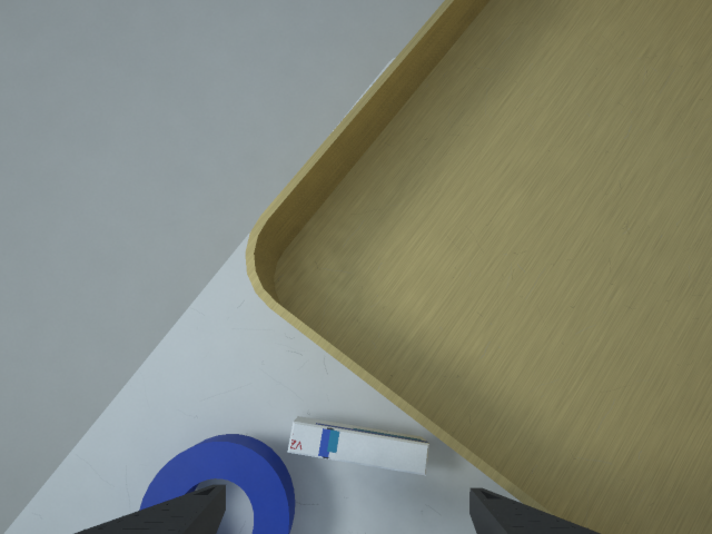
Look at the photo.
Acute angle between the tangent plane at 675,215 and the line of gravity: 90°
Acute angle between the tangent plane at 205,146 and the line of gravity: 90°
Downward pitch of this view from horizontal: 77°
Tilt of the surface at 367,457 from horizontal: 1°
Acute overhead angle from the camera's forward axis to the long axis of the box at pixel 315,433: 86°
